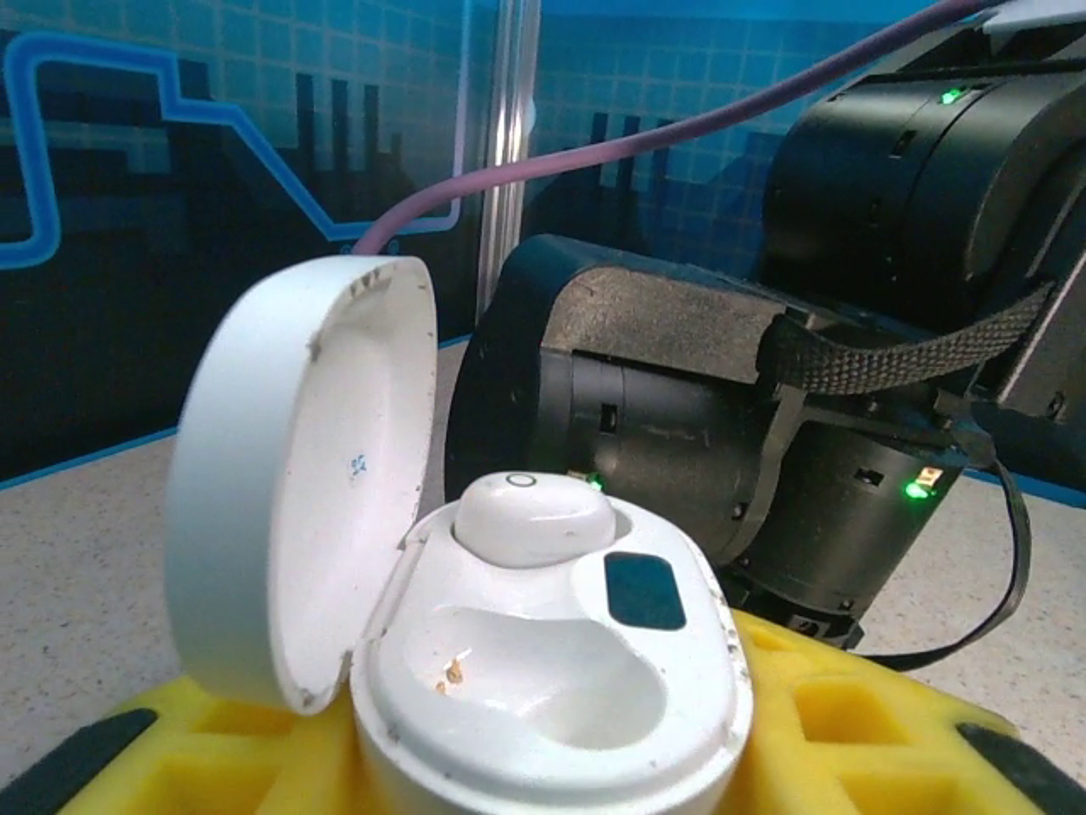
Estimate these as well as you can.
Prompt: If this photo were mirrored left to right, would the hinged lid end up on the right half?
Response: Yes

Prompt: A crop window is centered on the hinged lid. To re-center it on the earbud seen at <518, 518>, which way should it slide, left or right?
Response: Right

